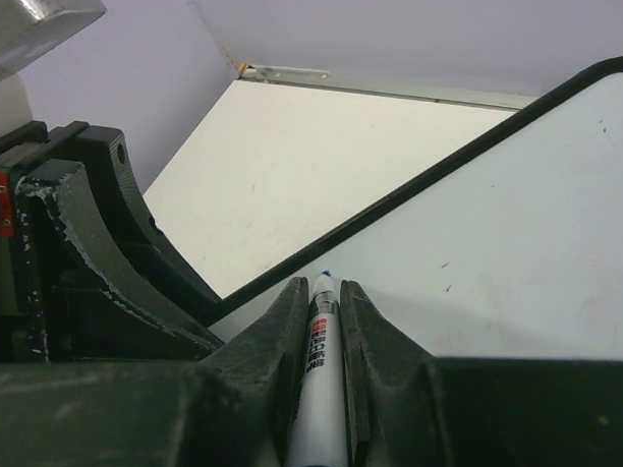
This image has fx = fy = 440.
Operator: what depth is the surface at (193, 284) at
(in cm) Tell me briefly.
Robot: The surface at (193, 284) appears at a camera distance of 18.5 cm.
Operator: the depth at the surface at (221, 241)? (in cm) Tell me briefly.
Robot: The surface at (221, 241) has a depth from the camera of 57.2 cm.
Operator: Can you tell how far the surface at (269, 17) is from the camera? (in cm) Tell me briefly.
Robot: The camera is separated from the surface at (269, 17) by 66.0 cm.
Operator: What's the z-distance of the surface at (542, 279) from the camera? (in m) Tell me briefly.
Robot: The surface at (542, 279) sits 0.182 m from the camera.
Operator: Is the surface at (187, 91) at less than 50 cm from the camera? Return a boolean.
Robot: false
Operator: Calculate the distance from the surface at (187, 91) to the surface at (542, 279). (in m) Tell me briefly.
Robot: Going straight from the surface at (187, 91) to the surface at (542, 279) covers 0.701 m.
